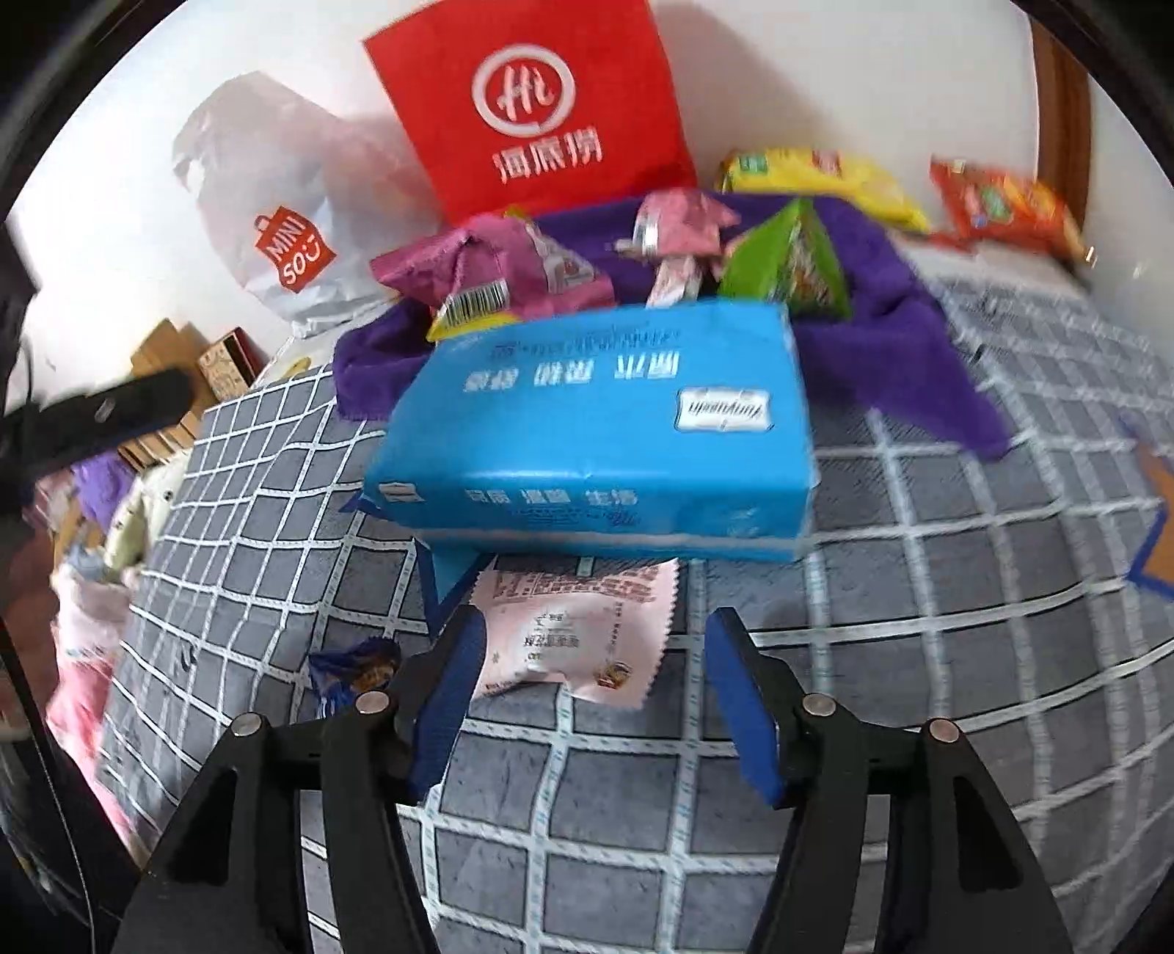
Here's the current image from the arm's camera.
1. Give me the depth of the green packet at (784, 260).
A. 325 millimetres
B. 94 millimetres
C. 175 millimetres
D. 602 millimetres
C
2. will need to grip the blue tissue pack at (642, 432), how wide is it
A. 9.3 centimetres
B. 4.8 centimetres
A
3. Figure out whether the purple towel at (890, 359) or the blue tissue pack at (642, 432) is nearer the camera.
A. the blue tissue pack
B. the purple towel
A
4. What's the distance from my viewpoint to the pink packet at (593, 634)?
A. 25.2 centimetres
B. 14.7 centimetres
B
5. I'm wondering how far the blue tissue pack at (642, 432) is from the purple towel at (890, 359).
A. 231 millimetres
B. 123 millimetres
B
